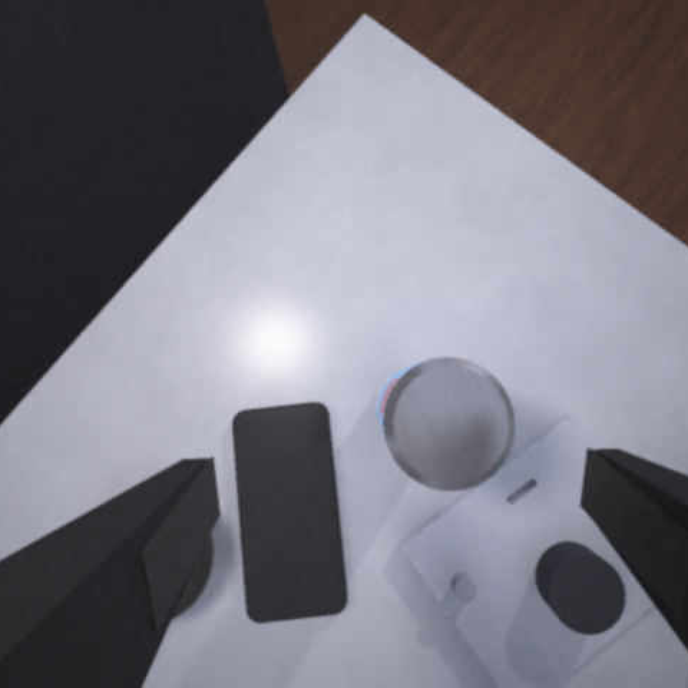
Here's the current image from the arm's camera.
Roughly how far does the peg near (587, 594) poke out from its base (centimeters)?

2.1

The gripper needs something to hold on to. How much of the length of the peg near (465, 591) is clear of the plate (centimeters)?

0.9

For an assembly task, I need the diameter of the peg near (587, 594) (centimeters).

4.7

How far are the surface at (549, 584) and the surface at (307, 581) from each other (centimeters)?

15.7

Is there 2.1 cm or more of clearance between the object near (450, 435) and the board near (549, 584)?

yes

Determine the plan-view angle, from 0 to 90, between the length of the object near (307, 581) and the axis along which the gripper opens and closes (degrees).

85

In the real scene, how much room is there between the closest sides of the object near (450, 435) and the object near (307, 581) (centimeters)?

3.5

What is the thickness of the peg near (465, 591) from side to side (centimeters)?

1.5

